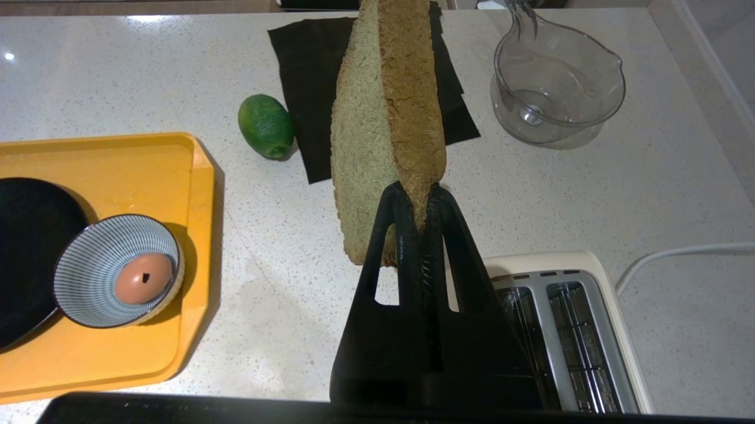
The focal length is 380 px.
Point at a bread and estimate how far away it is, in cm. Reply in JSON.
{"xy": [373, 98], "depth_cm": 12.7}
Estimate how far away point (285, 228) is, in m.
0.477
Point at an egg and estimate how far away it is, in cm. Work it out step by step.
Location: (143, 280)
Opposite edges: (128, 263), (159, 293)
Apparent span = √((159 - 128)² + (293 - 263)²) = 43 px
Physical span ≈ 4.6 cm
Distance from the camera = focal length · physical span / apparent span = 380 · 4.6 / 43 = 40.7 cm
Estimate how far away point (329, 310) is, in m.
0.438
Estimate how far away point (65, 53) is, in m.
0.566
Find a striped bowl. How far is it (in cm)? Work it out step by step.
Location: (127, 236)
Opposite edges: (110, 217), (125, 324)
Apparent span = √((125 - 110)² + (324 - 217)²) = 108 px
Physical span ≈ 11.6 cm
Distance from the camera = focal length · physical span / apparent span = 380 · 11.6 / 108 = 40.8 cm
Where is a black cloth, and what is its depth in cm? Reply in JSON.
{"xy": [310, 42], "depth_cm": 61.1}
